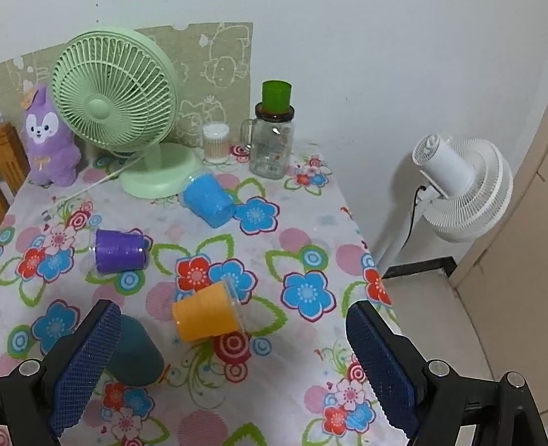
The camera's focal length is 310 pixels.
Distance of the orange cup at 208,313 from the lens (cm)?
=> 33.6 centimetres from the camera.
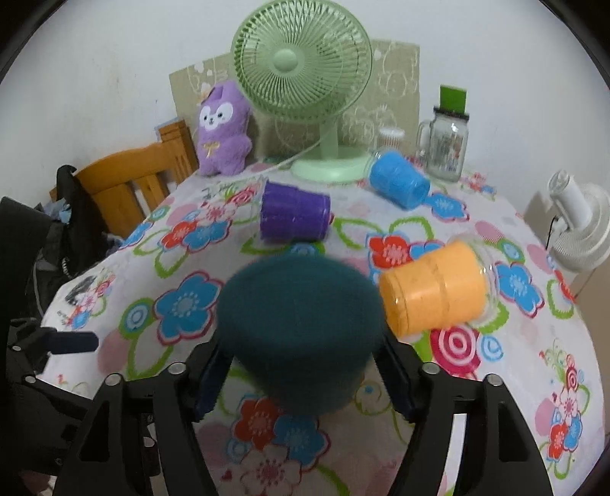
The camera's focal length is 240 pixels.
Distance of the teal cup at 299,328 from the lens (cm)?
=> 7.1 centimetres from the camera.
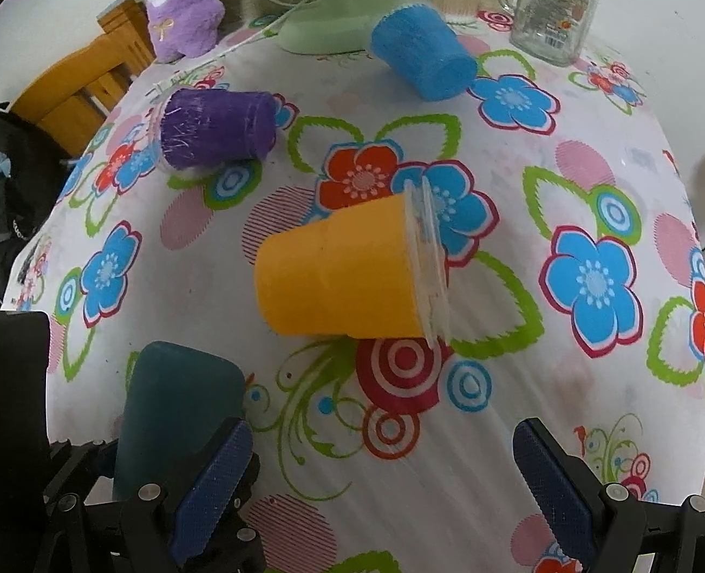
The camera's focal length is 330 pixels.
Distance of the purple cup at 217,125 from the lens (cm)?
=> 19.7 centimetres from the camera.
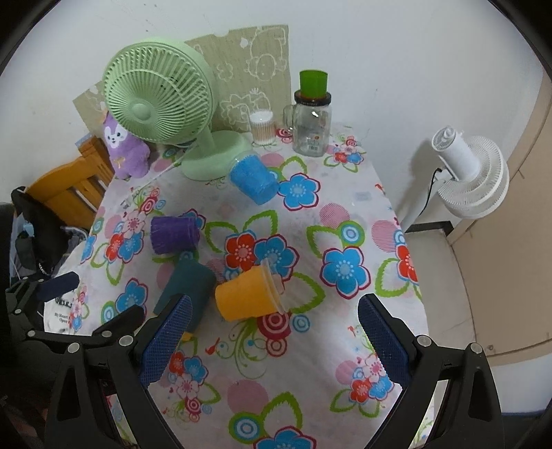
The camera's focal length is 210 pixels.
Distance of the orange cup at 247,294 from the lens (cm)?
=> 24.3 centimetres from the camera.
